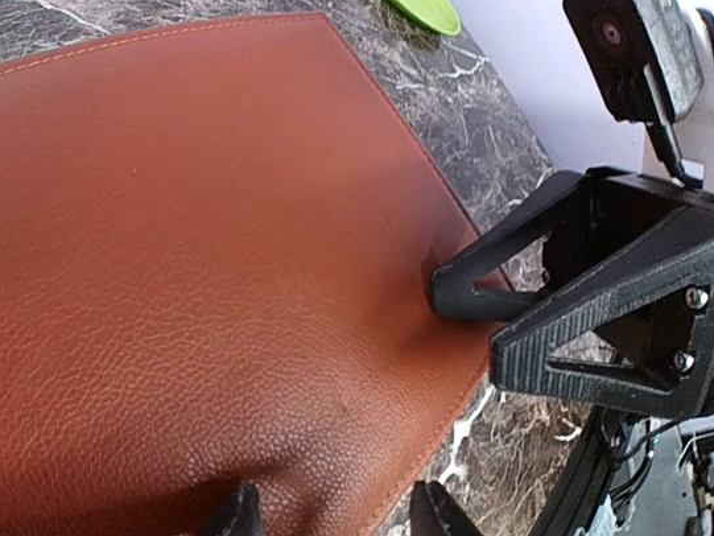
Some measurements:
Input: What's the depth to the surface at (610, 329), in metres?
Output: Roughly 0.163 m
Input: Estimate depth: the surface at (416, 287). I need it in metres.
Output: Roughly 0.157 m
Input: The surface at (181, 468) vs the surface at (190, 87): is the first one nearer the camera? Yes or no?
Output: Yes
Input: Compute the depth of the surface at (54, 394) in camera coordinates. I need it in metres.
Output: Roughly 0.076 m
Input: What's the camera's distance to the surface at (632, 165), in metres?
Output: Roughly 0.563 m
Input: Tell me how far into the scene the surface at (131, 507) sits, measured from the camera. I need it in metres.
Output: Roughly 0.078 m
Input: Using depth, how far is the surface at (632, 165) from the surface at (416, 287), in metres?
Output: Roughly 0.577 m
Input: How far is the surface at (610, 329) from the surface at (131, 507), in metres?
Output: Roughly 0.174 m
